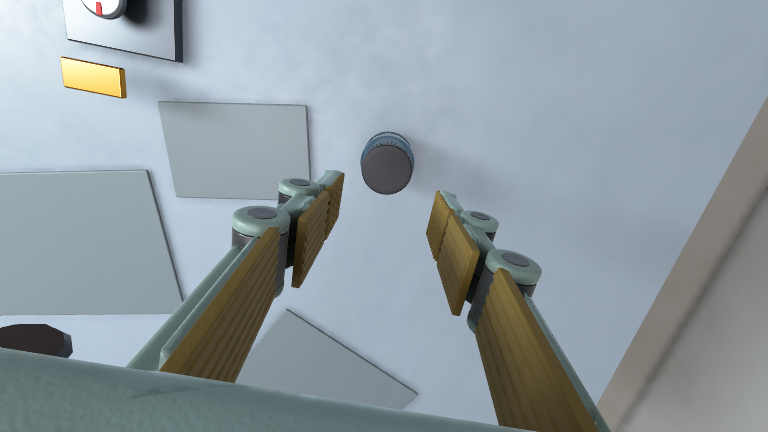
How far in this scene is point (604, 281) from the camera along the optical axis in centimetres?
46.4

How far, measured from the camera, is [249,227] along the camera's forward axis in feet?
0.381

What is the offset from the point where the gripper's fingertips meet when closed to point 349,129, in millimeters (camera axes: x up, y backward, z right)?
(106, -202, -43)

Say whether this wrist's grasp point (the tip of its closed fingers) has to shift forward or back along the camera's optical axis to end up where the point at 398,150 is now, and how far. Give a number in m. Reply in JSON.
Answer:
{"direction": "forward", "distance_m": 0.120}

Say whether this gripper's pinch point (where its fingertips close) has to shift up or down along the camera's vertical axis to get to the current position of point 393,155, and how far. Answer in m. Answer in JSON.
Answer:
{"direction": "up", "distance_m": 0.059}

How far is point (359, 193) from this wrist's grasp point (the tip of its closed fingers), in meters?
0.233

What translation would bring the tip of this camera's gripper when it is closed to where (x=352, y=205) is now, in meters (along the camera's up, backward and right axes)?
(0.014, -0.235, -0.043)

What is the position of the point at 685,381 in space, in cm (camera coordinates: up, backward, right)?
(-64.5, -128.0, 117.4)

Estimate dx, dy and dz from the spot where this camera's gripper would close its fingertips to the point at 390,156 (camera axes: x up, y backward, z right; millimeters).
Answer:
(58, -122, 5)

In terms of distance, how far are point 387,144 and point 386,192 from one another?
48 millimetres

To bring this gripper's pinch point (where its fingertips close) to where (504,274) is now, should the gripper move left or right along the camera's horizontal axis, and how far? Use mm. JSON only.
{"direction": "right", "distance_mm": 42}

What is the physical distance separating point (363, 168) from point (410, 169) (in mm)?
47

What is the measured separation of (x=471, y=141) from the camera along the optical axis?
1.324ft

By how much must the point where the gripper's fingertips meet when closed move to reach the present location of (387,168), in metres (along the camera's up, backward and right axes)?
(0.047, -0.126, 0.002)

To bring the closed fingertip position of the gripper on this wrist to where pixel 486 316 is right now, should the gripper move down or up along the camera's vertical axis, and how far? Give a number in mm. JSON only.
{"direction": "down", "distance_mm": 37}

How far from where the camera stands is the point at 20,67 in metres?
0.387

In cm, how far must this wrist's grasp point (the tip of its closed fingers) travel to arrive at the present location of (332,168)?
23.6

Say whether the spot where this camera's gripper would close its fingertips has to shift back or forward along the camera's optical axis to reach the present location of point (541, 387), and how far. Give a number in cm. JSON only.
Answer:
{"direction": "back", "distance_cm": 12.2}

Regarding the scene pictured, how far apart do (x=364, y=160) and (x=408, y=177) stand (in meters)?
0.047

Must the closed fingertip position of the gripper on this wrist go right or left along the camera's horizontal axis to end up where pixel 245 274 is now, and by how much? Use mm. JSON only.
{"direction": "left", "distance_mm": 38}
